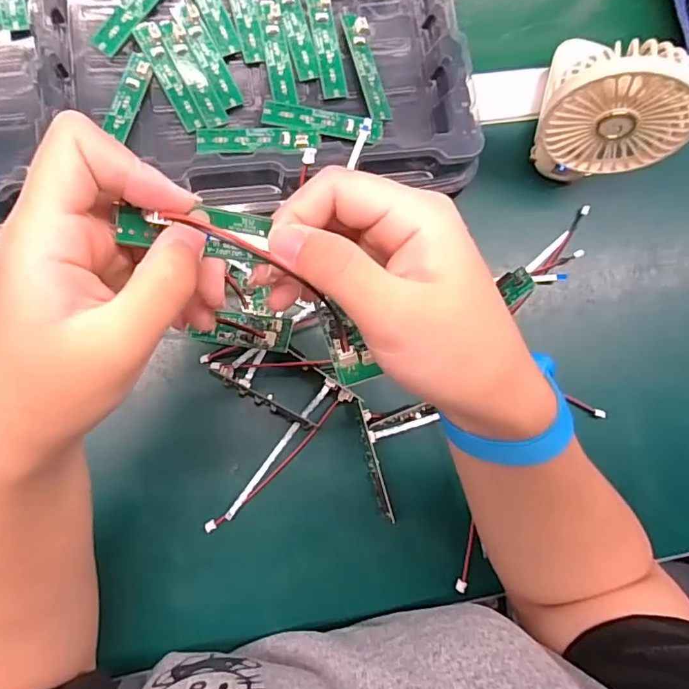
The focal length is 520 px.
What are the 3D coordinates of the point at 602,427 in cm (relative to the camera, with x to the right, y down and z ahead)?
(19.3, 6.2, 41.3)

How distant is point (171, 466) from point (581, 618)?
0.852 ft

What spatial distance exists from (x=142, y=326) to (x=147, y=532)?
0.772 ft

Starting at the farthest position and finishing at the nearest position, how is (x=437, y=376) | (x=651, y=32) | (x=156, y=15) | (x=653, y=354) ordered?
(x=651, y=32)
(x=653, y=354)
(x=156, y=15)
(x=437, y=376)

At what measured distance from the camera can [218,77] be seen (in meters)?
0.35

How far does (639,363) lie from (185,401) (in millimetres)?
343

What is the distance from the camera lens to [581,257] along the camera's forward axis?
412 millimetres

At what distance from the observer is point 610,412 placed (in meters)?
0.42

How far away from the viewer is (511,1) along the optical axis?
1.418 feet

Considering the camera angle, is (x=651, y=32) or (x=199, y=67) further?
(x=651, y=32)

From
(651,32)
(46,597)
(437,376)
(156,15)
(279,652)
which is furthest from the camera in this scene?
(651,32)

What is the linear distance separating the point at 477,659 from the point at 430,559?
11.0cm

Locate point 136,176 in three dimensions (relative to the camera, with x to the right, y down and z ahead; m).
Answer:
(-0.063, -0.051, 0.150)

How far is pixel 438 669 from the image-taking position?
0.25m

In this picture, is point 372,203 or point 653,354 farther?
point 653,354

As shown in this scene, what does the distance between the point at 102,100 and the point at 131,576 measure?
0.32 m

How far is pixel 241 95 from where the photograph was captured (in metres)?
0.35

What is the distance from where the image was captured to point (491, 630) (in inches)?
10.66

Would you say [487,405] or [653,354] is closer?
[487,405]

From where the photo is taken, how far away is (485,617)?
11.17 inches

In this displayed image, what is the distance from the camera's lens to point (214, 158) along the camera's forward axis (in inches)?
12.74

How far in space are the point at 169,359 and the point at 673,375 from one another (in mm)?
380

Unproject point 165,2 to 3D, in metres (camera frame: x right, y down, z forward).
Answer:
(-0.127, -0.242, 0.351)
